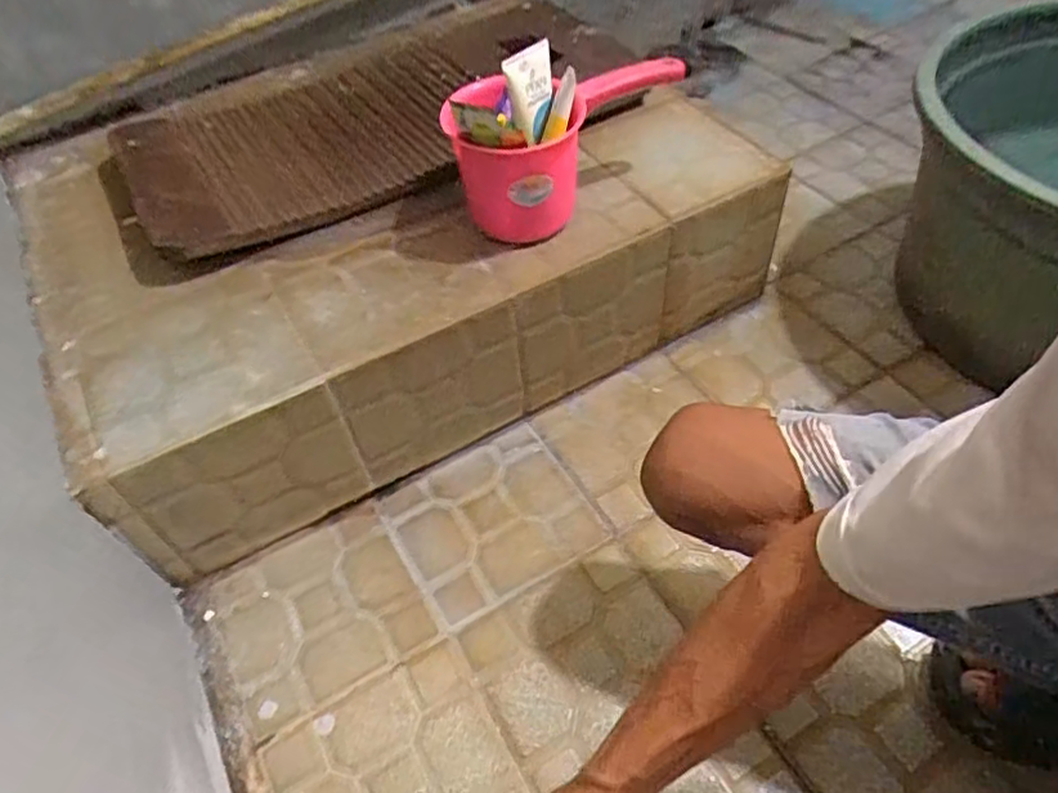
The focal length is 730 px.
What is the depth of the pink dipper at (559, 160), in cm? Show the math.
Opposite edges: (477, 227), (683, 62)
Physical size ≈ 28.4 cm
Apparent size = √((683 − 477)² + (227 − 62)²) = 264 px
Depth = focal length × physical size ÷ apparent size = 730 × 28.4 ÷ 264 = 78.5 cm
